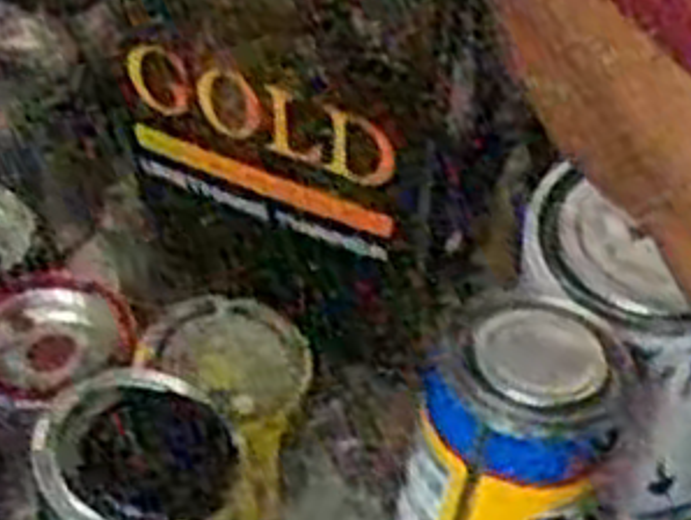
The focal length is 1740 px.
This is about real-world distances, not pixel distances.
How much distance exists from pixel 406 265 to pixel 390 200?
0.034 metres

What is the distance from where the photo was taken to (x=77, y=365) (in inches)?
28.70

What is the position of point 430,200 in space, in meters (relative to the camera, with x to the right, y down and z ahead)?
(0.035, -0.024, 0.720)

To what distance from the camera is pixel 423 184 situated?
716 millimetres

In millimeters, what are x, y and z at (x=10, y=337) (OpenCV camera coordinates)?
(-147, 34, 756)

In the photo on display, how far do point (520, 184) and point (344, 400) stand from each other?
14.8cm

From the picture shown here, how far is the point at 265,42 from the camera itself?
0.689 meters

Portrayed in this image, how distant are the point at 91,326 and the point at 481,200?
0.593ft

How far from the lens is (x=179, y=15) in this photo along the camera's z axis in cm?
70.3

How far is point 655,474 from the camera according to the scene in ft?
2.400

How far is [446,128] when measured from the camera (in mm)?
692

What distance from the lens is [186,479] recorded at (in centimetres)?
69.8

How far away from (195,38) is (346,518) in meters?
0.239

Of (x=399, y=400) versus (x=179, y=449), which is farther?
(x=399, y=400)

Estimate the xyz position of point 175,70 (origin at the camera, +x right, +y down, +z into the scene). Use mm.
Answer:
(-72, -80, 728)

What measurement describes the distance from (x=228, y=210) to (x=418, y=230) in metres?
0.093

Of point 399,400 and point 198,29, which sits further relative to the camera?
point 399,400

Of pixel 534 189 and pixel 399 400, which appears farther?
pixel 399 400

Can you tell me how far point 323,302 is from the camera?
779mm

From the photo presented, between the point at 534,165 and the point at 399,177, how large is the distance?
56 millimetres

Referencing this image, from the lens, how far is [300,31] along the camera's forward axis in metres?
0.674
